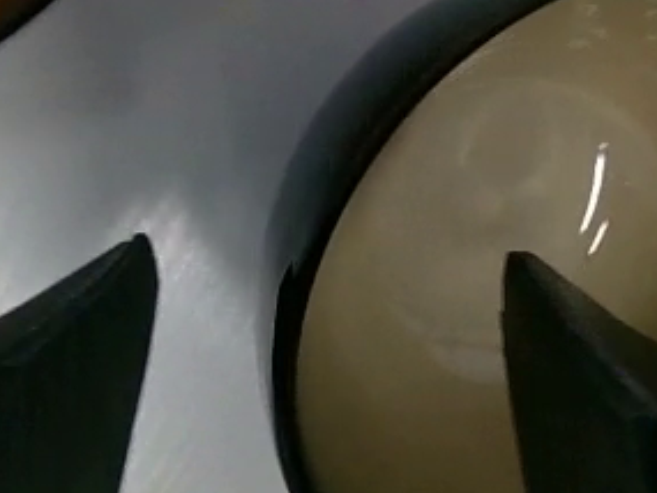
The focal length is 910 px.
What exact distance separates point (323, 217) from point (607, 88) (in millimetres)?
86

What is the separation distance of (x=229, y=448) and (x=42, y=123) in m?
0.087

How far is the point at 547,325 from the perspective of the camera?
0.112 meters

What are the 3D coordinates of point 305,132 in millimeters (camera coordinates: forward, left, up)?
(188, 5, 24)

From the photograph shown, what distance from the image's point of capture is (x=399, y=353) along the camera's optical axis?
189 mm

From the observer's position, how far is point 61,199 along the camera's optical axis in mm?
179

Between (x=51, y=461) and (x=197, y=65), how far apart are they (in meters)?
0.094

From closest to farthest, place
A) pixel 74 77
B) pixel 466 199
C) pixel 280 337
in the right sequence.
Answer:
pixel 280 337 < pixel 74 77 < pixel 466 199

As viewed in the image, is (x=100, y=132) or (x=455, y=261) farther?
(x=455, y=261)

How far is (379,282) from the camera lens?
18.9 cm

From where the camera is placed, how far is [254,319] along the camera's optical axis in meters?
0.203

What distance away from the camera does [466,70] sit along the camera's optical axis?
183 millimetres

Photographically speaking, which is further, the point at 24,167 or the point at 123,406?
the point at 24,167

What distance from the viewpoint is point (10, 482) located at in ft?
0.300

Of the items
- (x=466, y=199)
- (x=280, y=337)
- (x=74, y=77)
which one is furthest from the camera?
(x=466, y=199)

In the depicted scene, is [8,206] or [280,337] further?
[8,206]

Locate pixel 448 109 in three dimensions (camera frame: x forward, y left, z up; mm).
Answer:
(187, -25, 29)

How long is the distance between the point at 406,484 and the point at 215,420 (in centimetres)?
5.8

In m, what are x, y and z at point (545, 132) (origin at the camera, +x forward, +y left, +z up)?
(0.193, -0.047, 0.025)

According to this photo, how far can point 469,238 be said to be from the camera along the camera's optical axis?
19.7cm

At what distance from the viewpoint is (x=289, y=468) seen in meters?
0.140

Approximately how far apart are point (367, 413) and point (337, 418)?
13mm
